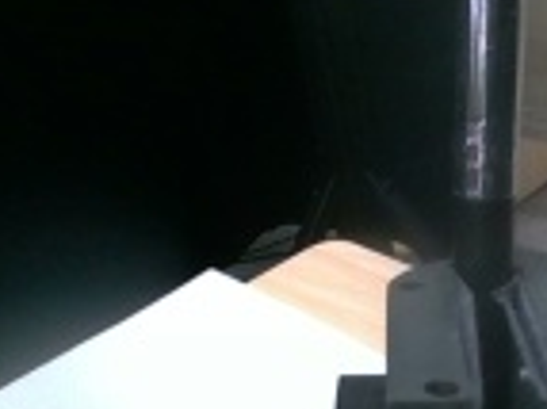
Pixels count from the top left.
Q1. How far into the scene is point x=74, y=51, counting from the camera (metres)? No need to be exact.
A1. 1.08 m.

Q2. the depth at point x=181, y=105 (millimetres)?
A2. 1182 mm.

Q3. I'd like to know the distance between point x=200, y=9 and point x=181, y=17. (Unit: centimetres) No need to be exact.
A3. 3 cm.

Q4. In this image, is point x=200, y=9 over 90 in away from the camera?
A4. No.

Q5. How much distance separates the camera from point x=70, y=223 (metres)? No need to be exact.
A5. 1.08 m.

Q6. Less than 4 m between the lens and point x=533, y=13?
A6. Yes.

